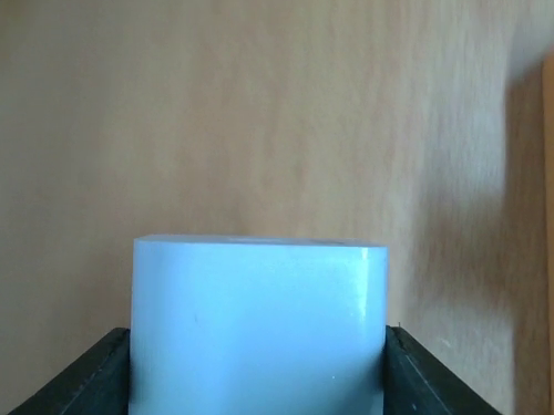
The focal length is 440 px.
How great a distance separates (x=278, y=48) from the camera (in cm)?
16.4

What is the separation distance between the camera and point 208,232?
158 mm

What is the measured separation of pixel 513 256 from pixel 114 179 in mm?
148

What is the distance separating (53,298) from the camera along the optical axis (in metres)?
0.155

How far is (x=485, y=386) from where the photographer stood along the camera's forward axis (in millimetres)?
156

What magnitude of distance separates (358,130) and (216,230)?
6.4cm

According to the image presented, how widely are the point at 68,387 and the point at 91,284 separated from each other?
9.6 centimetres

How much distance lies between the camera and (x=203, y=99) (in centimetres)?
16.2

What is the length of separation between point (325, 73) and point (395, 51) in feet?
0.091

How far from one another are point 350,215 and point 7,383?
139mm

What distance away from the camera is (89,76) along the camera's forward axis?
0.162 metres

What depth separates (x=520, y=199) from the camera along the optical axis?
0.531 feet

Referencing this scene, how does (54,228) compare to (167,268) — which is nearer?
(167,268)

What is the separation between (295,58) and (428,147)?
2.36 inches

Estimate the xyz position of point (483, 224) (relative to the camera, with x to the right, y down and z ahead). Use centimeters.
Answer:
(7.5, 0.6, 16.1)

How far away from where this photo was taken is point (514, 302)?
0.159m

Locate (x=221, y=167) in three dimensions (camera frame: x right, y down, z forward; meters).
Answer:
(-0.021, -0.015, 0.160)

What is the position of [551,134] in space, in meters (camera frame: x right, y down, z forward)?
(0.099, -0.026, 0.160)

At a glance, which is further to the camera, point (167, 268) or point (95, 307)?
point (95, 307)

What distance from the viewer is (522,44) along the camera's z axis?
166 millimetres
